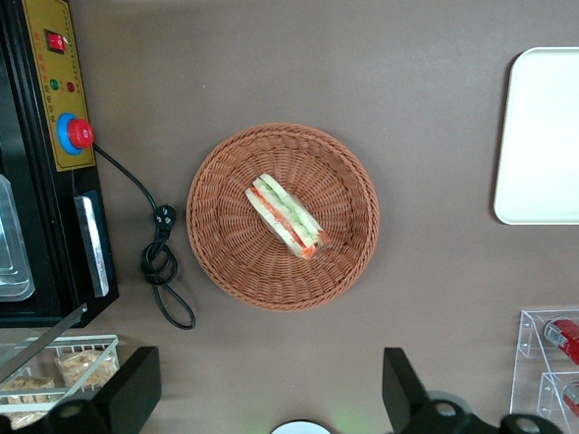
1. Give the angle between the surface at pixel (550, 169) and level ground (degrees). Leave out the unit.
0
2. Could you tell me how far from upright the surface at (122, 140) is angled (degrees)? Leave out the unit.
90
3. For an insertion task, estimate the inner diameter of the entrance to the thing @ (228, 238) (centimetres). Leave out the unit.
27.5
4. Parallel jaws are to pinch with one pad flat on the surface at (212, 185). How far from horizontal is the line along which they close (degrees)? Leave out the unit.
32
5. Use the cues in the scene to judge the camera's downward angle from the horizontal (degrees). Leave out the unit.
76
